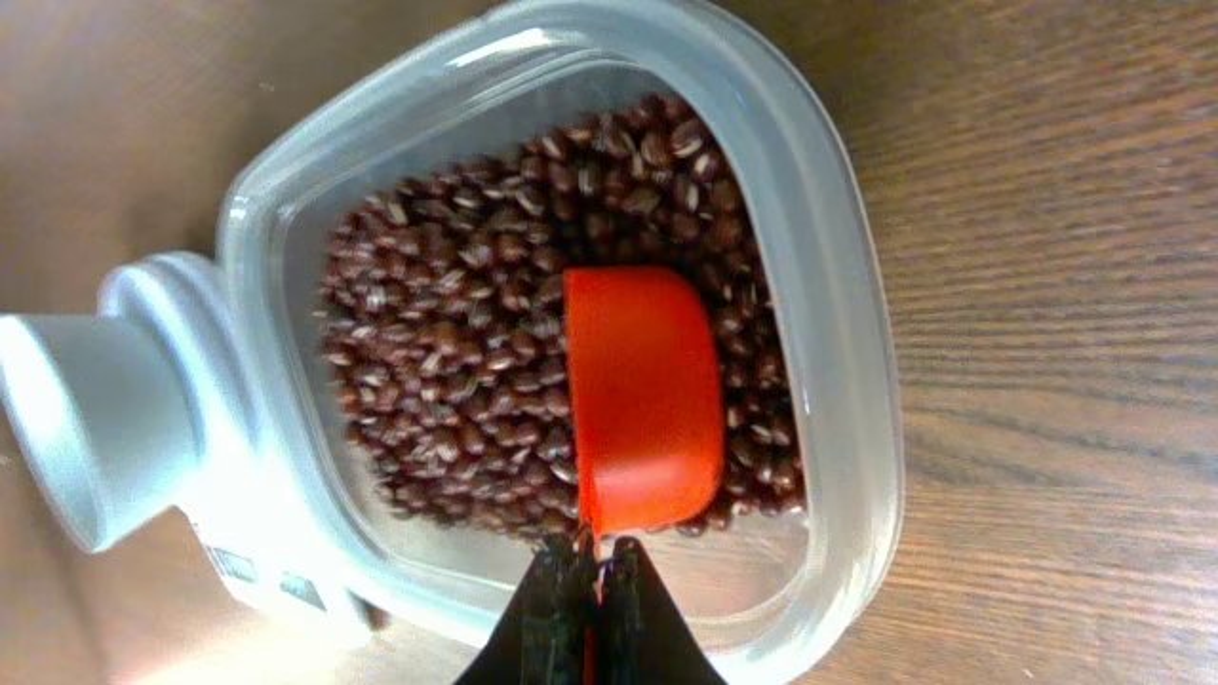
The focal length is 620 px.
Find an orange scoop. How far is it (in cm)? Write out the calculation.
Position in the image: (640, 343)
Endpoints: (634, 267), (656, 523)
Size in the image = sqrt((656 - 634)**2 + (523 - 267)**2) = 257 px
Physical size ~ 4.9 cm
Depth = focal length * physical size / size in the image = 620 * 4.9 / 257 = 11.8 cm
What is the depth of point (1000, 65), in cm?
11.7
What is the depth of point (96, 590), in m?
0.769
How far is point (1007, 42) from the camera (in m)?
0.115
